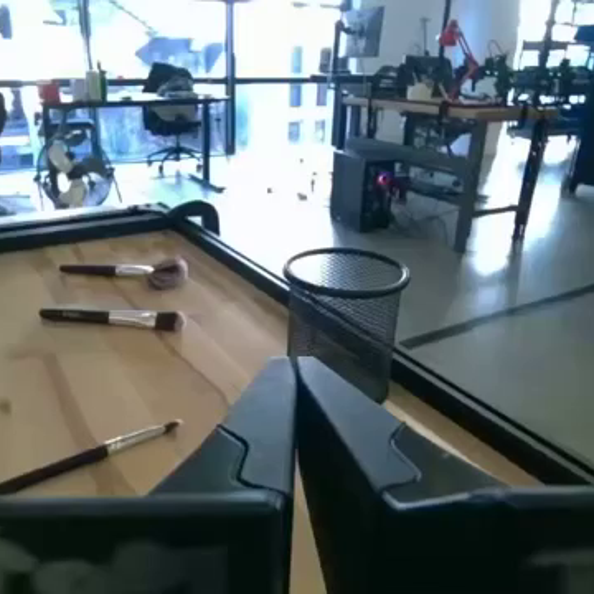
- jaw tip to the thin dark-handled makeup brush at [157, 320] distance (inches): 16.2
